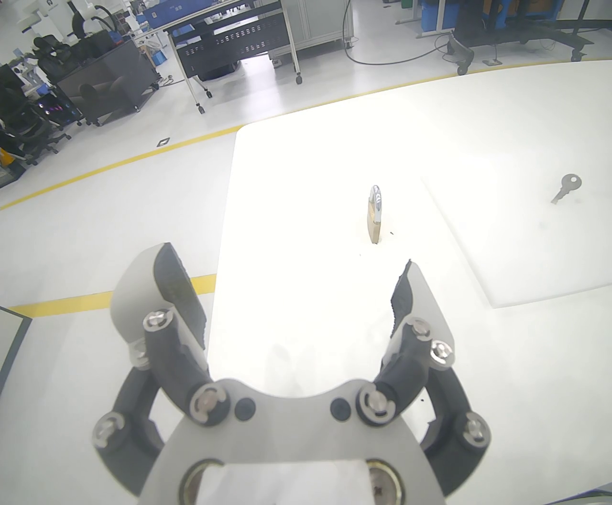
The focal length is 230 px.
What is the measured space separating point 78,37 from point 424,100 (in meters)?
4.439

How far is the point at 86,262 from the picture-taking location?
1.515 meters

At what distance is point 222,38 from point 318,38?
41.50 inches

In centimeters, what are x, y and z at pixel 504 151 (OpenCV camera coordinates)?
(29.0, -14.2, 30.0)

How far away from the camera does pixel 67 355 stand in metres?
1.128

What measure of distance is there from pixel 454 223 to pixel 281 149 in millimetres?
312

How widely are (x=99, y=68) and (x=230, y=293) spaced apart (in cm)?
430.8

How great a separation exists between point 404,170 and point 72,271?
2088mm

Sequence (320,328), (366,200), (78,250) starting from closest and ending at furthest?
1. (320,328)
2. (366,200)
3. (78,250)

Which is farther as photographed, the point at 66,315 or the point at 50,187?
the point at 50,187

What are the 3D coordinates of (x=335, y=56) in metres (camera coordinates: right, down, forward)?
(0.439, -2.232, 2.491)

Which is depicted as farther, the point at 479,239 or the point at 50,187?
the point at 50,187

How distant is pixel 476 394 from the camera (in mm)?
175

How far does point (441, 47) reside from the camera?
203.6cm

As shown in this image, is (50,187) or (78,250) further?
(50,187)

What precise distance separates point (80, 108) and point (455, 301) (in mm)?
4988

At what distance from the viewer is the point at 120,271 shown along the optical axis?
1.381m

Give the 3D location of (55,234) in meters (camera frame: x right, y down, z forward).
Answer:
(-2.072, -0.161, 1.828)

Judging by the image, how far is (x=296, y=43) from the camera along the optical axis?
244.4 cm

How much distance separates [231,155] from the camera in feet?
5.916

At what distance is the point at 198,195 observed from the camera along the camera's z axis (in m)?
1.613

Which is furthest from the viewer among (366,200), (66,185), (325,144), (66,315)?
(66,185)

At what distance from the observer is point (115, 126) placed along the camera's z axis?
2993mm
